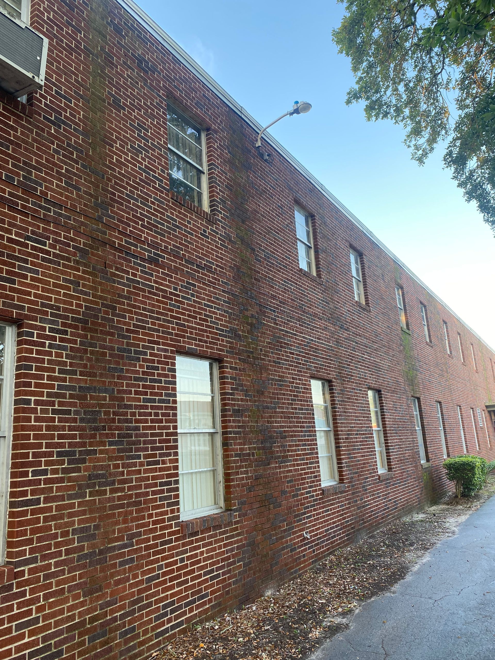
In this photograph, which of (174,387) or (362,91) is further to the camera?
(362,91)

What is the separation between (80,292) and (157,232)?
1445 millimetres

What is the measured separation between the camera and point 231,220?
274 inches

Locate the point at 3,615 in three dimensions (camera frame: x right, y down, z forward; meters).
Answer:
(-1.70, 1.99, 3.21)

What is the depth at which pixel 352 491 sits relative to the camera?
8.84 m

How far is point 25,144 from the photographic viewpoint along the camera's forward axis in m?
4.10

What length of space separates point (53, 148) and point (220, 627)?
5151 mm

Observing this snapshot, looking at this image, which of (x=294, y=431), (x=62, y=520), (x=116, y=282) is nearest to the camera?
(x=62, y=520)

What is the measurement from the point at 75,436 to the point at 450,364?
1813cm

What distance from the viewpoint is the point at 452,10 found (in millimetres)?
4914

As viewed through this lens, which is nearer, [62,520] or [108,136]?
[62,520]

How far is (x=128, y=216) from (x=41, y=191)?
3.51 feet

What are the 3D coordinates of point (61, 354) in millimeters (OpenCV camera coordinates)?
(-1644, 220, 4078)

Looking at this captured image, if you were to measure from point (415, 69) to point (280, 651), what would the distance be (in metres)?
8.75

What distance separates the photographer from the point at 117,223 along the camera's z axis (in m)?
4.95

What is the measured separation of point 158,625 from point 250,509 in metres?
1.93

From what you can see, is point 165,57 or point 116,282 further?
point 165,57

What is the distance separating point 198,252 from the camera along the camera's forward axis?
6.08m

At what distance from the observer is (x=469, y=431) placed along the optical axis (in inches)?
768

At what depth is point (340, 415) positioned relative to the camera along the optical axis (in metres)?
9.01

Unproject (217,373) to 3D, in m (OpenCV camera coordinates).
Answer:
(-0.40, 0.58, 6.14)

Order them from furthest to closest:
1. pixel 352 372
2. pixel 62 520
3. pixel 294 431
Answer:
pixel 352 372 > pixel 294 431 > pixel 62 520

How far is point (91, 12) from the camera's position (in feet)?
16.8
